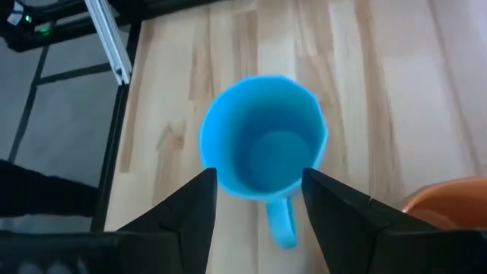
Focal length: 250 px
the light blue mug at [262, 137] distance (gripper tips): 0.139m
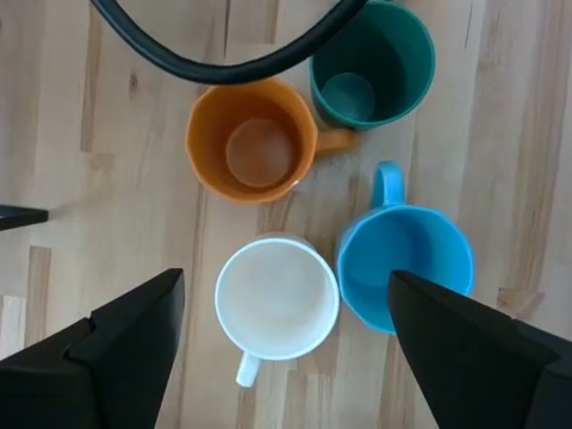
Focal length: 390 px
the plain white mug at [277, 297] distance (gripper tips): 0.223m
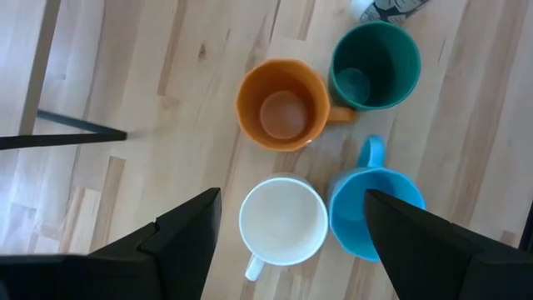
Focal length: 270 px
the dark green cup at [376, 64] distance (gripper tips): 0.252m
